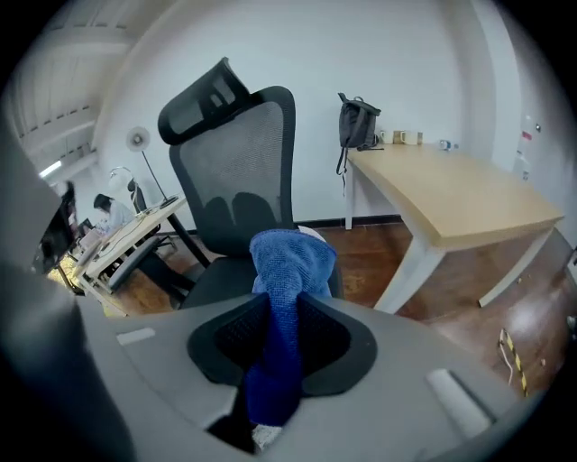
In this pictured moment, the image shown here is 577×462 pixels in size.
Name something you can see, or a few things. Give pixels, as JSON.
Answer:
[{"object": "blue cloth", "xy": [290, 263]}, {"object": "backpack", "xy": [359, 121]}]

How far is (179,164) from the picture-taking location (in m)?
0.348
